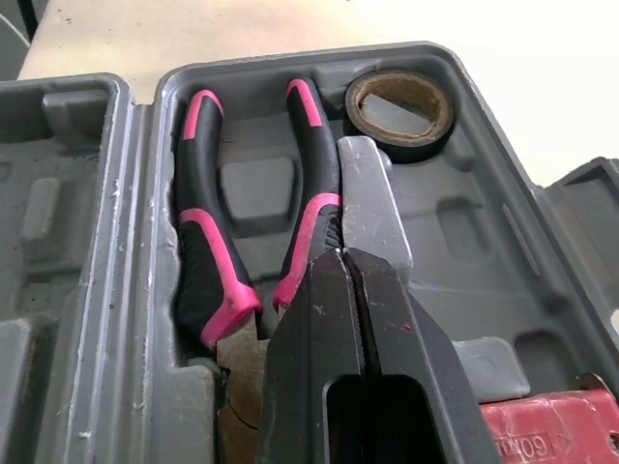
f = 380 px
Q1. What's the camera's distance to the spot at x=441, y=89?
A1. About 14.6cm.

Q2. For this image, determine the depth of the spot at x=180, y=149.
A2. About 13.2cm.

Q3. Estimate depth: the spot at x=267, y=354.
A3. About 6.5cm.

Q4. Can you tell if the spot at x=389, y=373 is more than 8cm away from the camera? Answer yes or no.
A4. No.

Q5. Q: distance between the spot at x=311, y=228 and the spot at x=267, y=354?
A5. About 5.2cm.

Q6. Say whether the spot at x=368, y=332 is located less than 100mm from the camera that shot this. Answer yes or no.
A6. Yes.

